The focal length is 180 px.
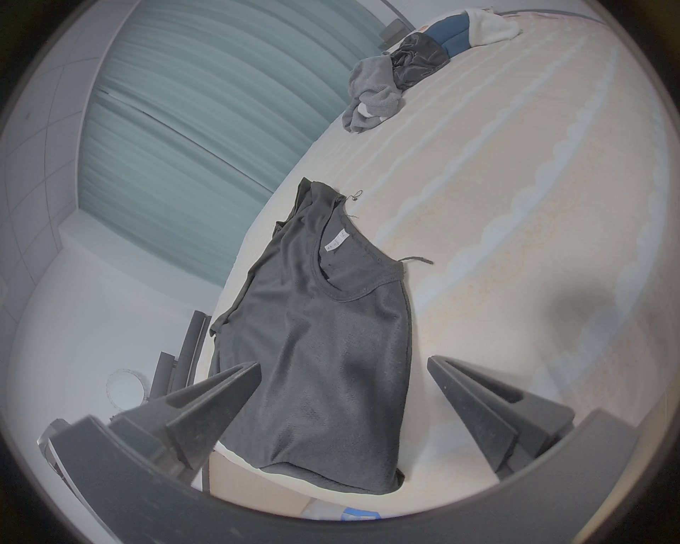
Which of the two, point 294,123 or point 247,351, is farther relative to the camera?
point 294,123

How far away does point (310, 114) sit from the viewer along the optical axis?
112.2cm

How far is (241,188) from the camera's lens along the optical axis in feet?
4.792

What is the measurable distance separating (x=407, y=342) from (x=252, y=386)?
8.7 centimetres

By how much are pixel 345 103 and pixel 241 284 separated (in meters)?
1.468

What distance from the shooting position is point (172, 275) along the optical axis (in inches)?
74.31

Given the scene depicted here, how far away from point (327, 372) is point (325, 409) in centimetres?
2.7

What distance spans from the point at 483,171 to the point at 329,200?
209 mm

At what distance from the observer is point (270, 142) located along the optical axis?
123.2 centimetres

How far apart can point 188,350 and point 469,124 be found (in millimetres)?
2597

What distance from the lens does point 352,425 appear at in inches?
3.55

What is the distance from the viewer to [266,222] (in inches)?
29.36

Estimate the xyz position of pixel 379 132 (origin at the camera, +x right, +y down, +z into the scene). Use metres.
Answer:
(0.073, -0.255, 0.281)

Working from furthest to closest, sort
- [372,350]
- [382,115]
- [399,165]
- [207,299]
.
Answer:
[207,299] > [382,115] > [399,165] > [372,350]

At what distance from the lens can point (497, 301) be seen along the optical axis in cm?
7.2

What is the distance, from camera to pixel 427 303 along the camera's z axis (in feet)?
0.334

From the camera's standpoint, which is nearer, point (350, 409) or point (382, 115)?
point (350, 409)

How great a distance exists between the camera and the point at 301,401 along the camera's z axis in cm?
13.0

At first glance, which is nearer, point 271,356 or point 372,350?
point 372,350

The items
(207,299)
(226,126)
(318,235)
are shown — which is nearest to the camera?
(318,235)

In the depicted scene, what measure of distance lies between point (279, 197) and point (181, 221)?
1582 millimetres

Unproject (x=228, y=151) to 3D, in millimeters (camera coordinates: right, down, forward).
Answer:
(-919, -1006, 1206)

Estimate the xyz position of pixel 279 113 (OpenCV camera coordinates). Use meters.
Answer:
(-0.455, -1.210, 1.078)
